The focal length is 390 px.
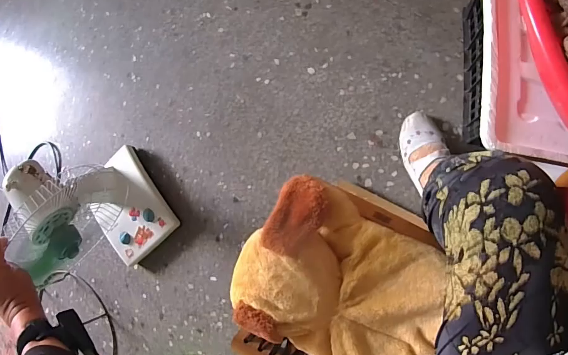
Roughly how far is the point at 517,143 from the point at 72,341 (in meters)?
0.616

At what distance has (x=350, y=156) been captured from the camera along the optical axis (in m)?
0.794

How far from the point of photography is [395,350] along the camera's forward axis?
0.417m

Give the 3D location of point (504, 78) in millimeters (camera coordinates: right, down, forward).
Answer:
(277, -131, 424)

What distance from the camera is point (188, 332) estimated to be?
2.963 feet

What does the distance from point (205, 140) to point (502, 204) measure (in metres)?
0.714

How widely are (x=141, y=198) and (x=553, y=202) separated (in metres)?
0.833

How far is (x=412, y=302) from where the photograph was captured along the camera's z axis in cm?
40.6

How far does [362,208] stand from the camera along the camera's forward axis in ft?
1.562

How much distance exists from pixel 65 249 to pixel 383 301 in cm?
55.0

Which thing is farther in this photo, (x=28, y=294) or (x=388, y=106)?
(x=388, y=106)

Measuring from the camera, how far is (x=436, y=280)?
1.342 feet

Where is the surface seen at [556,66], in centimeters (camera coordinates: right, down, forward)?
(24.3, -10.6, 27.5)

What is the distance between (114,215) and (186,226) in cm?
18.2

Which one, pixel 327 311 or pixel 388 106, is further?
pixel 388 106

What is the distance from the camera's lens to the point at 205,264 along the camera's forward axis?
88.1 centimetres

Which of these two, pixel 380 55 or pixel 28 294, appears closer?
pixel 28 294

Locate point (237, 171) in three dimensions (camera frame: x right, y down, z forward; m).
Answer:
(-0.104, -0.015, 0.863)

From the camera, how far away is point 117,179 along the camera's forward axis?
2.964 feet

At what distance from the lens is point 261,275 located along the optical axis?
0.423m

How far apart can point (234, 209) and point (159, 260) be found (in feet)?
0.818
